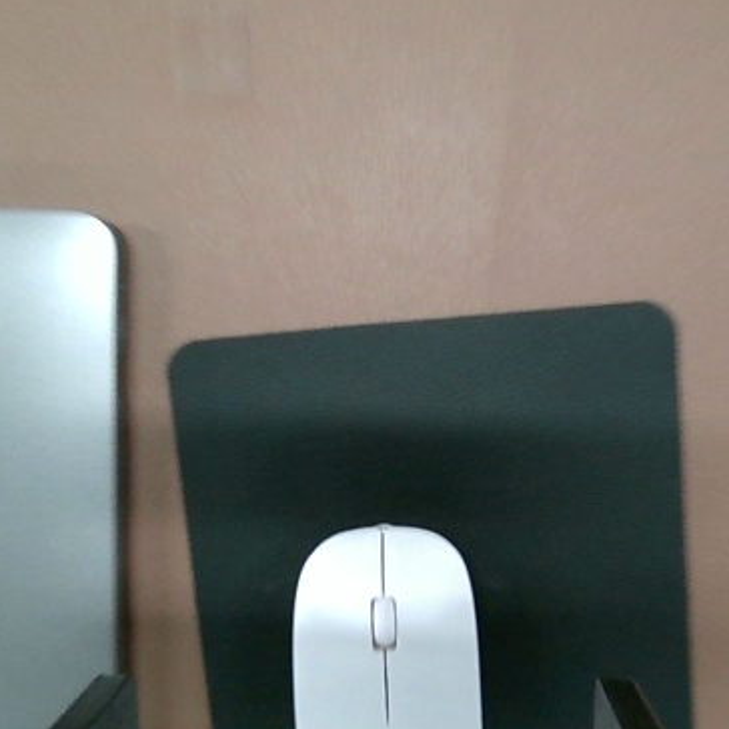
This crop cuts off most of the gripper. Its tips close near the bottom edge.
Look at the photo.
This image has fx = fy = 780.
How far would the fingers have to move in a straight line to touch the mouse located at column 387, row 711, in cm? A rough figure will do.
About 7 centimeters.
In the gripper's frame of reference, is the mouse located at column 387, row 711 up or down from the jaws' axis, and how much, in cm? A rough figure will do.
Down 4 centimeters.
